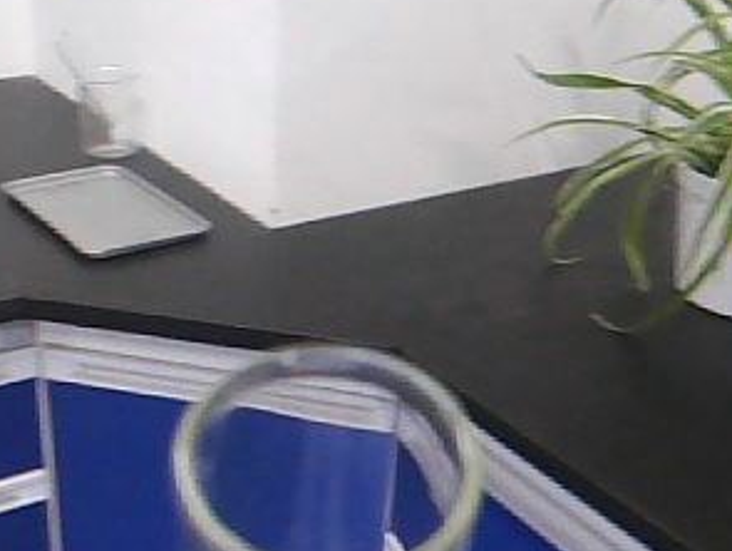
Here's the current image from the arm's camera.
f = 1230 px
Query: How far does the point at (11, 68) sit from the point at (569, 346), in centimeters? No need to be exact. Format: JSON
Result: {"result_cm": 105}
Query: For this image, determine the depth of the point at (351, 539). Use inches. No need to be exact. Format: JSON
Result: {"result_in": 4}
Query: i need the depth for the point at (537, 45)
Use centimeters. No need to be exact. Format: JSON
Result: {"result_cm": 141}
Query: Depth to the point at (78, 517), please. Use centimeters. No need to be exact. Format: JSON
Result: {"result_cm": 122}
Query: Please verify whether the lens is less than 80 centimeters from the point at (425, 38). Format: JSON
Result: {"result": false}
